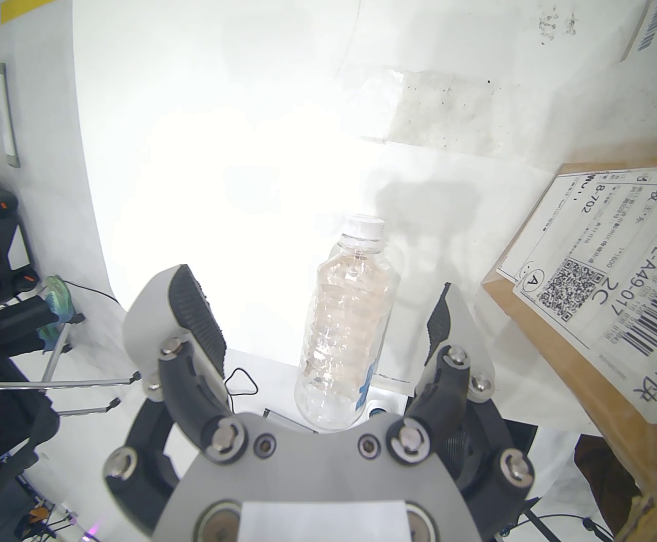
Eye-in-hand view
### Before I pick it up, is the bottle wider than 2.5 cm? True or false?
true

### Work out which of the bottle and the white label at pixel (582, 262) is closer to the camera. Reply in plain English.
Looking at the bottle and the white label at pixel (582, 262), what sits nearer the lens is the white label.

